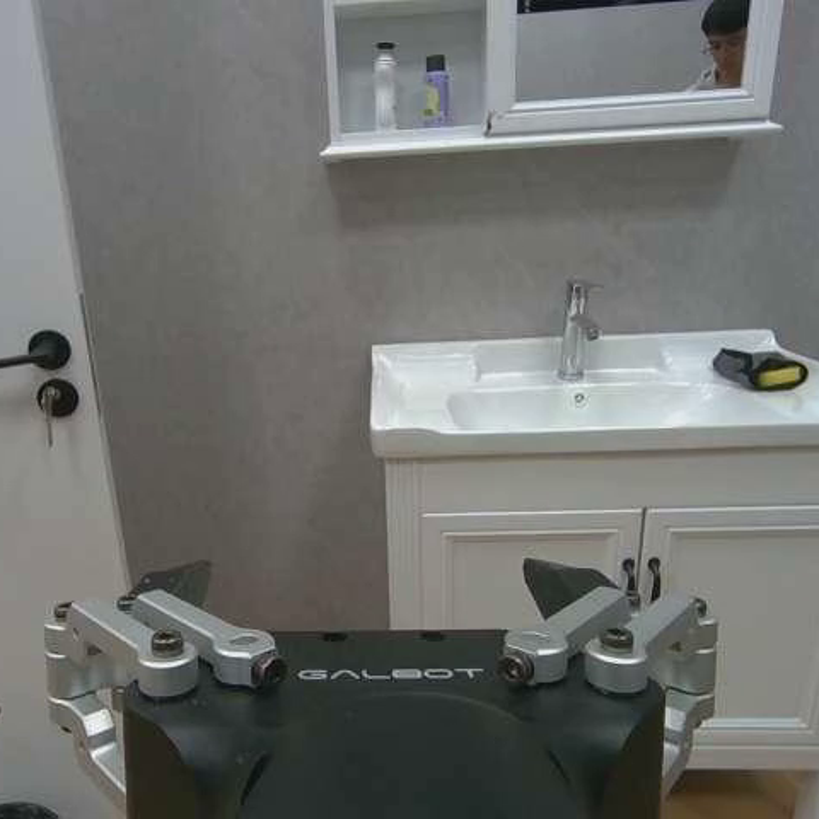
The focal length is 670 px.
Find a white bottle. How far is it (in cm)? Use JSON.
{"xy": [386, 60], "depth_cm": 117.3}
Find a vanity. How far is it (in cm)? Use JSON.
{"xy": [656, 473], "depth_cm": 96.8}
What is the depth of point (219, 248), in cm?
136.6
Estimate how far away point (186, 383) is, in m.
1.46
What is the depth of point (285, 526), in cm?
155.6
